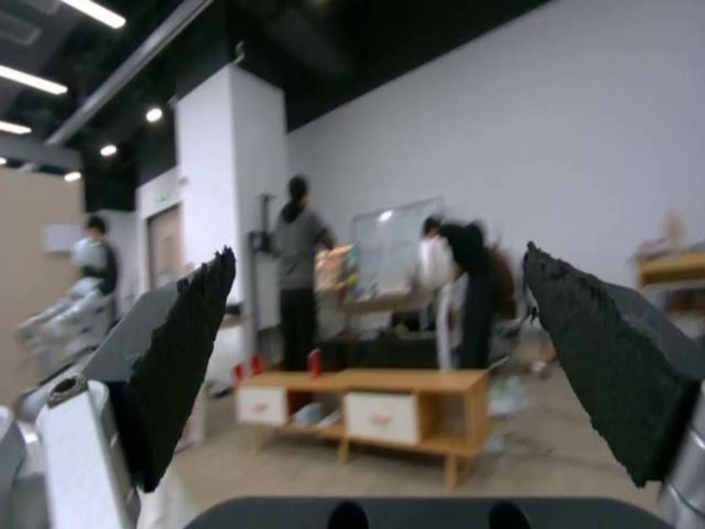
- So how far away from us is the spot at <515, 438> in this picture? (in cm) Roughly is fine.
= 214
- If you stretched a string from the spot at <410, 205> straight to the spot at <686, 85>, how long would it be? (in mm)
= 2818
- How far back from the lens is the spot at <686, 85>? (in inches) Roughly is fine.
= 128
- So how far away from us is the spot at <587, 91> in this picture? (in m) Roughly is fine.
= 3.68
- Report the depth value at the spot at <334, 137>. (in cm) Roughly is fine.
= 549
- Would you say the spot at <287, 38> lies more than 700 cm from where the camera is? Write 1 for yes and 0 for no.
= 0
